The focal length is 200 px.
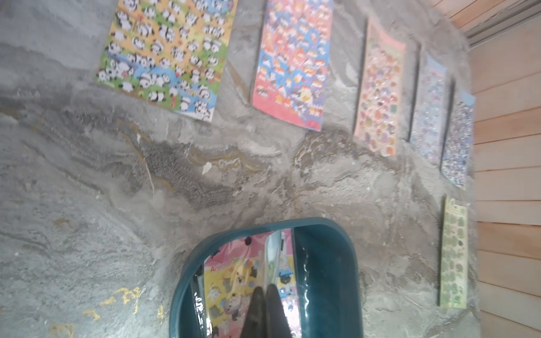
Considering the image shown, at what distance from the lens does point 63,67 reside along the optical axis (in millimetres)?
156

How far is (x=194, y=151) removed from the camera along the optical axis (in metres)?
0.195

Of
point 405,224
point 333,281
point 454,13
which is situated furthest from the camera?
point 454,13

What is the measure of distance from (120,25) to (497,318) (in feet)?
2.706

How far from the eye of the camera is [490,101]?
1.699 ft

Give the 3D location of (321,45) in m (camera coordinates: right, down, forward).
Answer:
(0.066, -0.150, 0.278)

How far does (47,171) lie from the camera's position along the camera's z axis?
0.145 metres

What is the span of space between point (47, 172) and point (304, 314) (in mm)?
263

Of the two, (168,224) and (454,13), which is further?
(454,13)

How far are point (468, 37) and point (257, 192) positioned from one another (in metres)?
0.690

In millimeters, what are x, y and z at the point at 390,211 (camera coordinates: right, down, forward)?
(189, 64, 326)

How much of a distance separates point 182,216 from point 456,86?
0.603m

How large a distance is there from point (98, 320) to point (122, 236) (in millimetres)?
60

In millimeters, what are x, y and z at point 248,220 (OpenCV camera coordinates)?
(-23, 52, 214)

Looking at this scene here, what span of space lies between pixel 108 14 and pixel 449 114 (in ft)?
1.883

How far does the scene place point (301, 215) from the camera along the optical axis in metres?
0.246

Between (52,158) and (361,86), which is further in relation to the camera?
(361,86)

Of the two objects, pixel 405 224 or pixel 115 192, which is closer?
pixel 115 192

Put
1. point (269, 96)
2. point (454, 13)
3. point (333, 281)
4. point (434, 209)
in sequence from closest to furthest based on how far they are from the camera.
point (333, 281), point (269, 96), point (434, 209), point (454, 13)

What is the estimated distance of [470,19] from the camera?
1.700 ft

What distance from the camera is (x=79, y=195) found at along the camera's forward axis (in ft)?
0.499

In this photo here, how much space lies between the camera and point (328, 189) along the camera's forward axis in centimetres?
27.0

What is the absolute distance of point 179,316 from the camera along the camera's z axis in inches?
6.37
